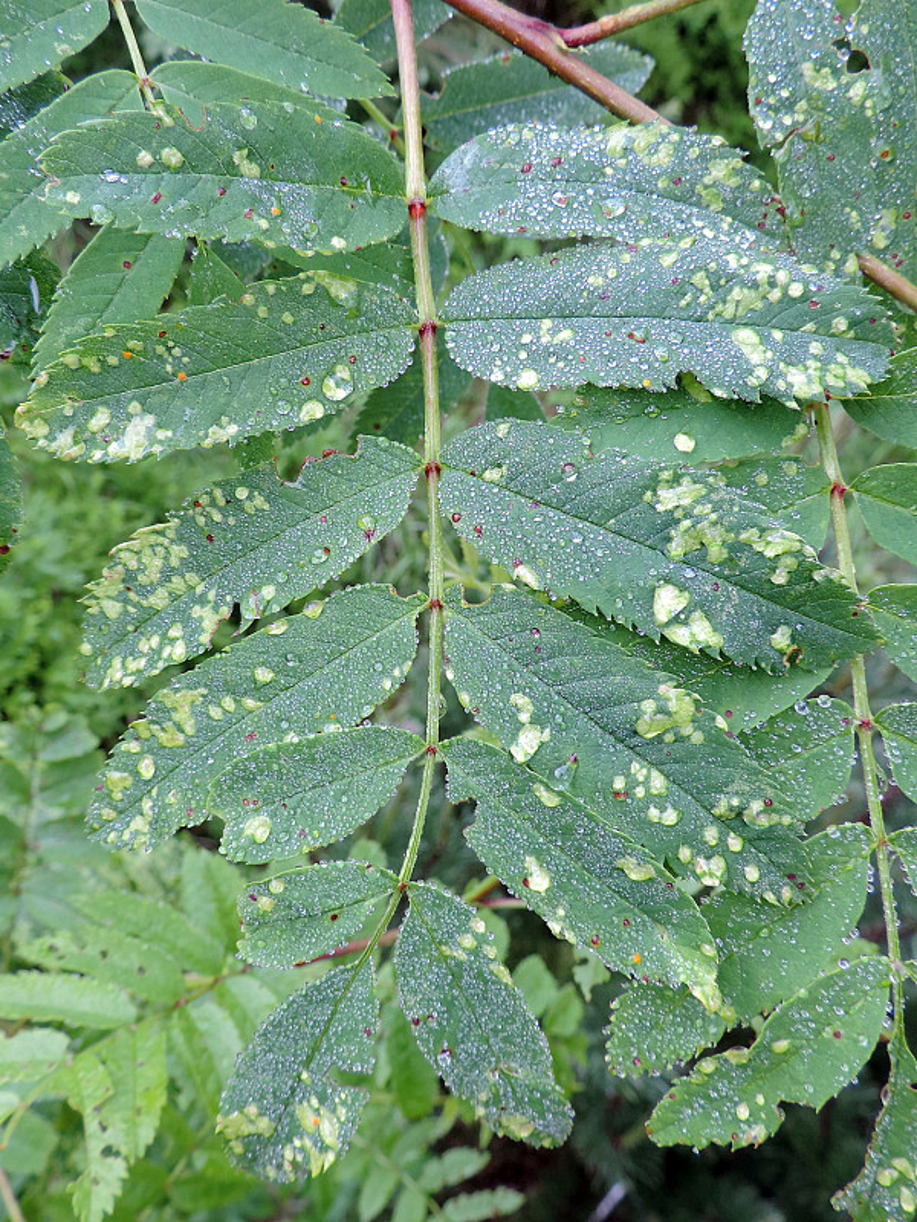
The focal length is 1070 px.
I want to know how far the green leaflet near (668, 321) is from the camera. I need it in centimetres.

13

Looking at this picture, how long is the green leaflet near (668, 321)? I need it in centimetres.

5

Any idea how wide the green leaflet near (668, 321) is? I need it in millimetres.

18

